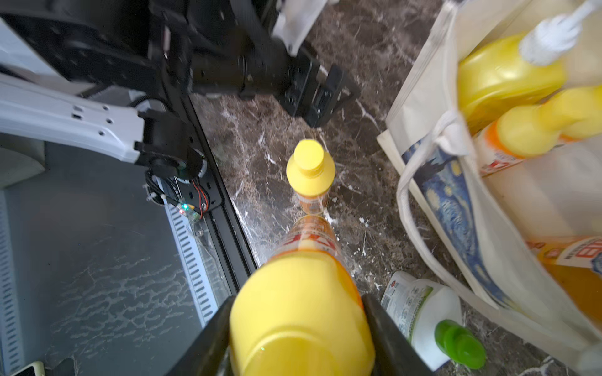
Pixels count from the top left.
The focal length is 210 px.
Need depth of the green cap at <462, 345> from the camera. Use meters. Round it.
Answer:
0.19 m
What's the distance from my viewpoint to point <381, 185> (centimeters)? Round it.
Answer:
42 cm
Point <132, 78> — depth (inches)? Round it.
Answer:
6 in
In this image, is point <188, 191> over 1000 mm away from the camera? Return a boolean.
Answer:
false
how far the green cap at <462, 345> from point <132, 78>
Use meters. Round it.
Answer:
0.35 m
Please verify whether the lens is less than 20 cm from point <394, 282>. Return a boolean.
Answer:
false
